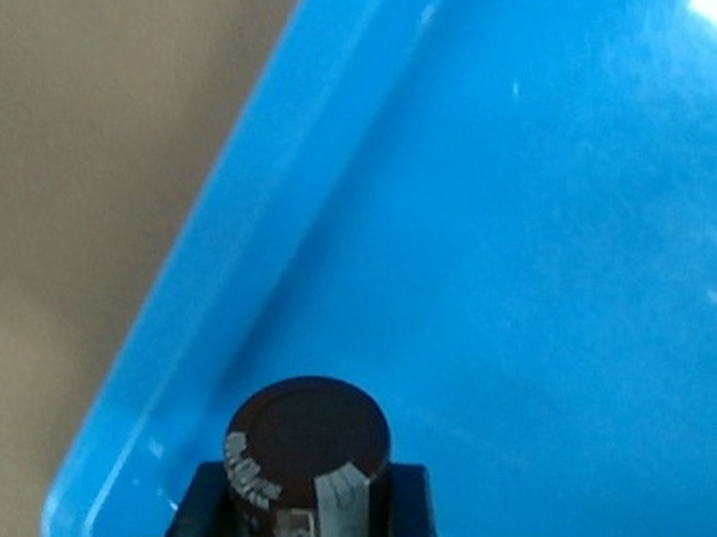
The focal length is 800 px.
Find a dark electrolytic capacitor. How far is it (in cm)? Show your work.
Location: (306, 507)
Edges: (236, 511), (385, 511)
Apparent span = 385 - 236 = 149 px
Real span ≈ 2.5 cm
Depth = focal length * real span / apparent span = 800 * 2.5 / 149 = 13.4 cm
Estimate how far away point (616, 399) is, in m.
0.205
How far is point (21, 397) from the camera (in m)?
0.230
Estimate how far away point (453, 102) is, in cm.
18.3
